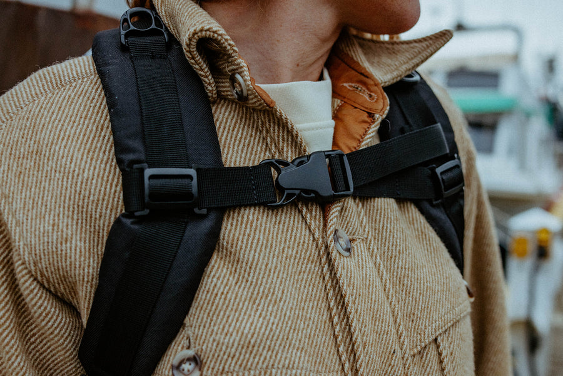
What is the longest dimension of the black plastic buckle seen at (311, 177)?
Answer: 5.4 cm.
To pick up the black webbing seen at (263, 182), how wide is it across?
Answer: 2.5 cm.
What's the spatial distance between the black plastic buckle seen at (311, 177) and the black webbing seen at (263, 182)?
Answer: 3.5 cm.
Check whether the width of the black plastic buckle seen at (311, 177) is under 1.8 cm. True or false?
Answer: False.
